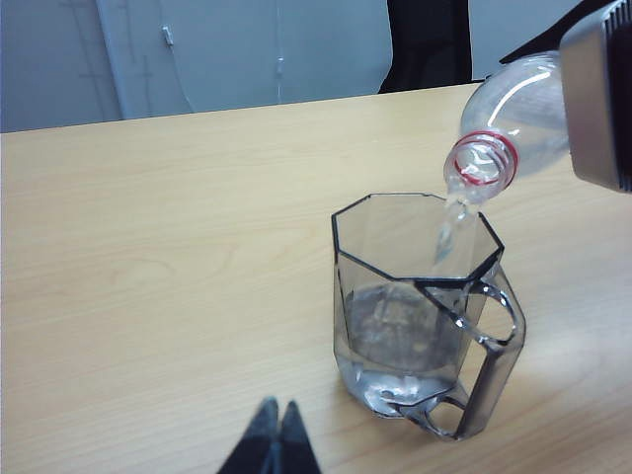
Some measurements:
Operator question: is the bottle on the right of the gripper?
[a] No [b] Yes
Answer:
[b]
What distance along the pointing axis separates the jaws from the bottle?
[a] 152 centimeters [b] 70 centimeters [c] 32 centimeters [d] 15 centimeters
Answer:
[d]
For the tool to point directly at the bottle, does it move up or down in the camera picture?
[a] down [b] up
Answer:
[b]
